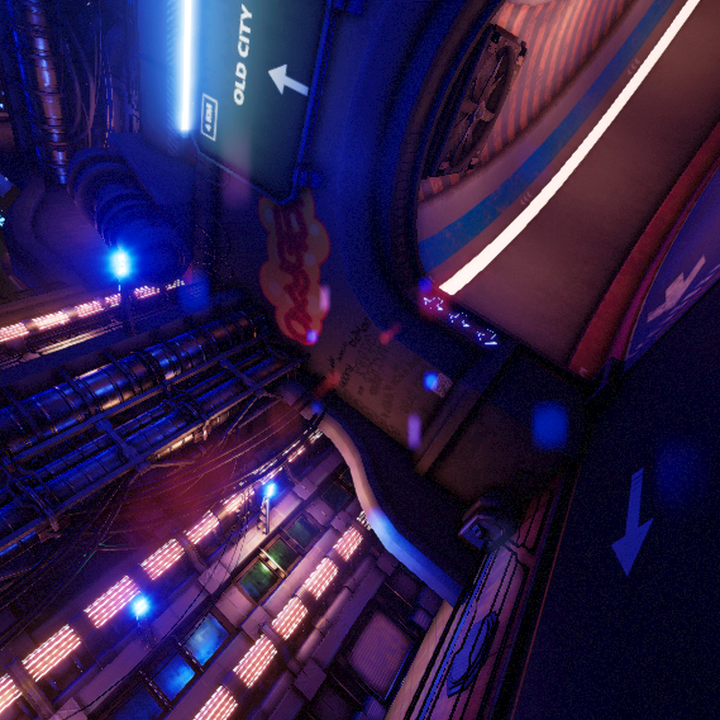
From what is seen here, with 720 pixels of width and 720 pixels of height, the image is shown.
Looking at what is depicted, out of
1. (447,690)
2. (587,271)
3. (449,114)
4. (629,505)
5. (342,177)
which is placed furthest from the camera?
(587,271)

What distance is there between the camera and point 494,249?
2538 cm

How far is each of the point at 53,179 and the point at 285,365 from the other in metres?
33.9

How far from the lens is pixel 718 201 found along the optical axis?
1958 centimetres

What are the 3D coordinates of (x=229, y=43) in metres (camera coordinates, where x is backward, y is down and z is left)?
(-13.72, -10.80, 4.44)

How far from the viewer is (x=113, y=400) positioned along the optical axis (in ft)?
46.7

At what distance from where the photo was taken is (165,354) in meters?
15.8

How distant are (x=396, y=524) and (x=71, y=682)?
10893 millimetres

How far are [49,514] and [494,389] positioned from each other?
14.0 meters

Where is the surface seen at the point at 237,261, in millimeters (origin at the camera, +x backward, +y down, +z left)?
(-19151, -4684, 5800)

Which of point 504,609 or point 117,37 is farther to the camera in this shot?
point 117,37

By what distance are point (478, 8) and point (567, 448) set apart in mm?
15004

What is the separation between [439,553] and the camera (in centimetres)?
1480

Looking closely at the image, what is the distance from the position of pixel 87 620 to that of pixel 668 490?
15.9 metres

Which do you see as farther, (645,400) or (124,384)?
(124,384)

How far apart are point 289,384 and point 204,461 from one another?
5.22 metres

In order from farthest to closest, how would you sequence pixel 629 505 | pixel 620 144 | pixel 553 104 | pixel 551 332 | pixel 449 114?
1. pixel 620 144
2. pixel 553 104
3. pixel 551 332
4. pixel 449 114
5. pixel 629 505

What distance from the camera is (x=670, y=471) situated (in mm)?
7879

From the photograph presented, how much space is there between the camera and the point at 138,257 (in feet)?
53.0

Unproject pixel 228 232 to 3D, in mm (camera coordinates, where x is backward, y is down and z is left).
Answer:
(-18654, -5907, 6062)

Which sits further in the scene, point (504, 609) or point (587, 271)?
point (587, 271)

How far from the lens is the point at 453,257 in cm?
2235

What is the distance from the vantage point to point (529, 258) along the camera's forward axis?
24875 mm
